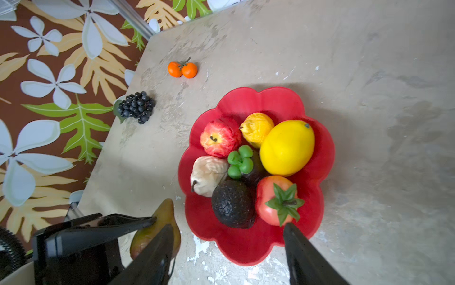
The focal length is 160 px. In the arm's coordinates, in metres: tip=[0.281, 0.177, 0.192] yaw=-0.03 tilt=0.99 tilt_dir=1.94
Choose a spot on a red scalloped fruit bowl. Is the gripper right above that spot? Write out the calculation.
Red scalloped fruit bowl: at (245, 245)
Spot straight below the gripper: (286, 223)
Offset right in the image ~ -0.053 m
Offset up in the image ~ -0.027 m
Image right, in the arm's axes = (cos(yaw), sin(yaw)) = (cos(-0.03), sin(-0.03)) = (1.000, -0.030)
Image up, in the arm's axes = (-sin(yaw), cos(yaw)) = (0.030, 1.000)
Move = offset right * image right + offset up * image up = -0.053 * (1.000, -0.030) + (-0.027) * (0.030, 1.000) = (-0.054, -0.025) m
Goal = tip + move = (0.281, 0.177) + (-0.054, -0.025) = (0.227, 0.152) m
Distance to move = sqrt((-0.054)**2 + (-0.025)**2) = 0.060 m
Lined up (within 0.02 m)? 0.060 >= 0.02, so no
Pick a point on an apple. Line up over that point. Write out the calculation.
Apple: at (221, 135)
Spot straight below the gripper: (286, 223)
Offset right in the image ~ -0.069 m
Offset up in the image ~ 0.121 m
Image right, in the arm's axes = (cos(yaw), sin(yaw)) = (cos(-0.03), sin(-0.03)) = (1.000, -0.030)
Image up, in the arm's axes = (-sin(yaw), cos(yaw)) = (0.030, 1.000)
Move = offset right * image right + offset up * image up = -0.069 * (1.000, -0.030) + 0.121 * (0.030, 1.000) = (-0.065, 0.123) m
Goal = tip + move = (0.281, 0.177) + (-0.065, 0.123) = (0.216, 0.300) m
Distance to move = sqrt((-0.065)**2 + 0.123**2) = 0.139 m
Lined up already (within 0.02 m)? 0.139 >= 0.02, so no
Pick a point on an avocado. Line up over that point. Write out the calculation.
Avocado: at (233, 202)
Spot straight below the gripper: (286, 223)
Offset right in the image ~ -0.049 m
Offset up in the image ~ 0.025 m
Image right, in the arm's axes = (cos(yaw), sin(yaw)) = (cos(-0.03), sin(-0.03)) = (1.000, -0.030)
Image up, in the arm's axes = (-sin(yaw), cos(yaw)) = (0.030, 1.000)
Move = offset right * image right + offset up * image up = -0.049 * (1.000, -0.030) + 0.025 * (0.030, 1.000) = (-0.048, 0.026) m
Goal = tip + move = (0.281, 0.177) + (-0.048, 0.026) = (0.233, 0.203) m
Distance to move = sqrt((-0.048)**2 + 0.026**2) = 0.055 m
Lined up already (within 0.02 m)? 0.055 >= 0.02, so no
